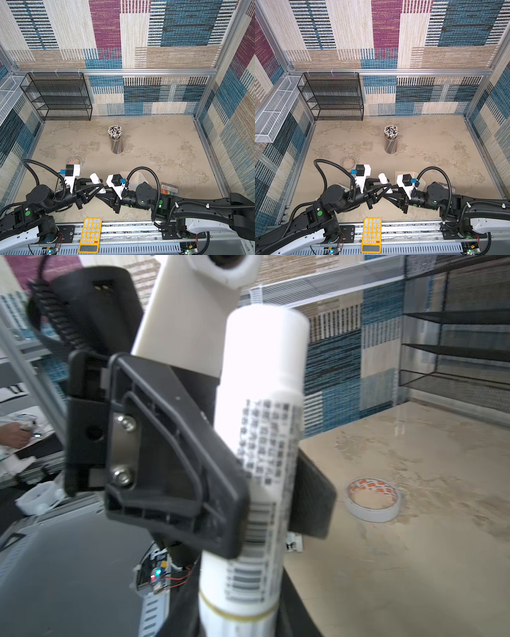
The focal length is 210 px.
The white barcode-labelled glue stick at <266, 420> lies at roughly 0.052 m from the camera.
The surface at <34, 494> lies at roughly 0.645 m from the camera.
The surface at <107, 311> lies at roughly 0.140 m from the camera.
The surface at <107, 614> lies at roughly 0.337 m from the camera.
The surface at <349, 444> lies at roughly 0.609 m from the camera.
